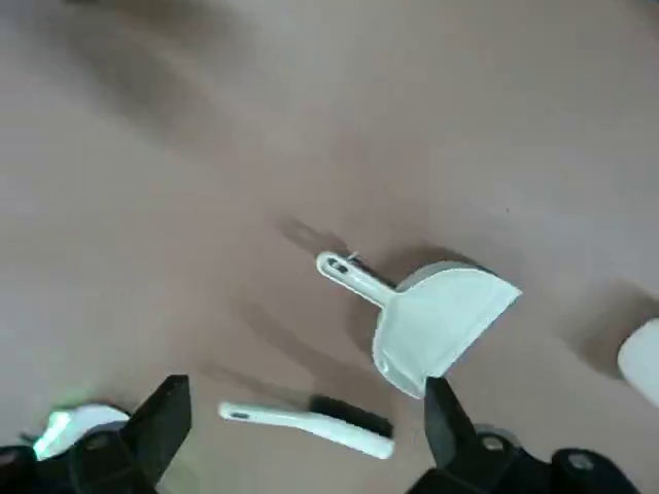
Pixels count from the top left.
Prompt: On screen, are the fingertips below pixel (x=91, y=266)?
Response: Yes.

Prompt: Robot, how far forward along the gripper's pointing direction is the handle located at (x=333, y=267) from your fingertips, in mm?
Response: 388 millimetres along the approach axis.

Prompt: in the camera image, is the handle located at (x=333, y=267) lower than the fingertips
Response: No.

